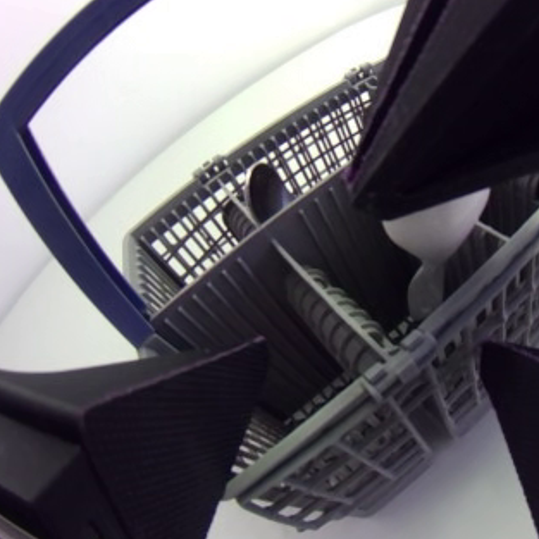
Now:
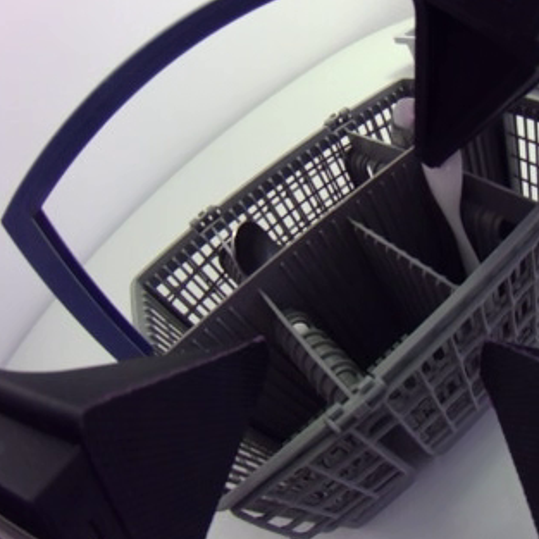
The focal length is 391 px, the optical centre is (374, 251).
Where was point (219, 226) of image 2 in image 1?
[225, 178]
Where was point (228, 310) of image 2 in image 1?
[236, 262]
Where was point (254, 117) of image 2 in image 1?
[257, 87]
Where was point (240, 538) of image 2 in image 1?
[231, 525]
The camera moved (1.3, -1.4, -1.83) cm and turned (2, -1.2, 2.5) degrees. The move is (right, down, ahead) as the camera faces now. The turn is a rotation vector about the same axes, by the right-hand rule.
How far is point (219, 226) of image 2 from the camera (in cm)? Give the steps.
Match in image 1: (225, 178)
Lens distortion: too large to triangulate
Depth by eye ~ 22.0 cm
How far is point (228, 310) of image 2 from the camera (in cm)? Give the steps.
Match in image 1: (236, 262)
Lens distortion: too large to triangulate
Depth by eye ~ 17.2 cm
